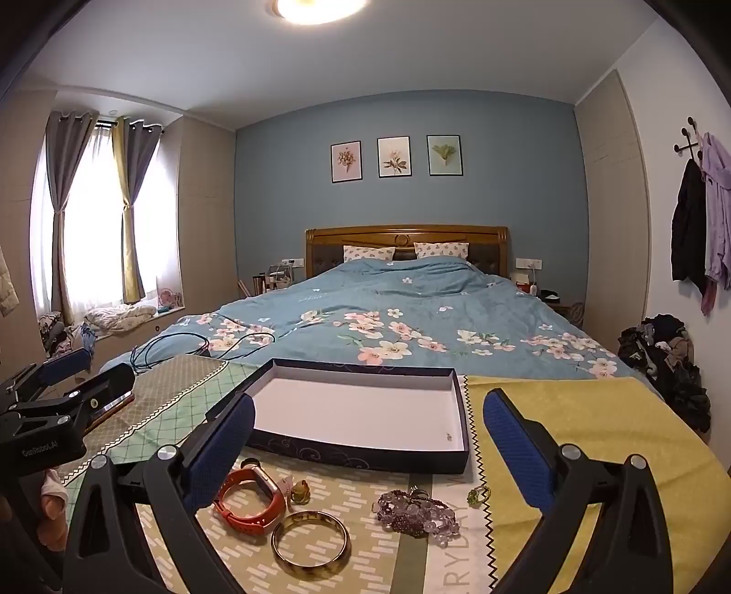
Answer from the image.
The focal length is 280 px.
The camera is separated from the spot at column 217, row 304 by 2.6m.
The photo places the spot at column 366, row 125 at a depth of 2.2m.
From the look of it, the spot at column 157, row 279 is 2.2m from the camera.
